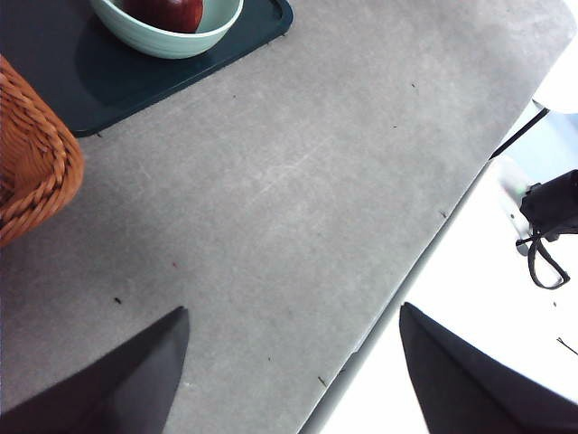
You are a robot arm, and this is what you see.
**Question:** Would nudging the camera leftward bring the teal bowl at <172, 33> closer to the middle of the view?
(a) no (b) yes
**Answer:** b

**Question:** Sliding the camera sideways to get the teal bowl at <172, 33> out of the shot quickest, which way should it move, left or right?
(a) left (b) right
**Answer:** b

